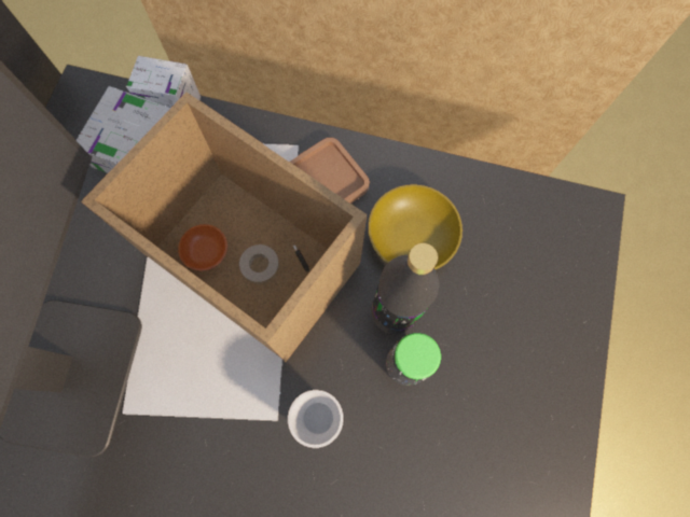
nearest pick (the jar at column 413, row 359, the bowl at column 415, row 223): jar
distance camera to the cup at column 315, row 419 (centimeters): 79.6
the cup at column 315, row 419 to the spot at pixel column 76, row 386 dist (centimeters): 36.8
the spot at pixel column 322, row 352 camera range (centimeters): 82.9
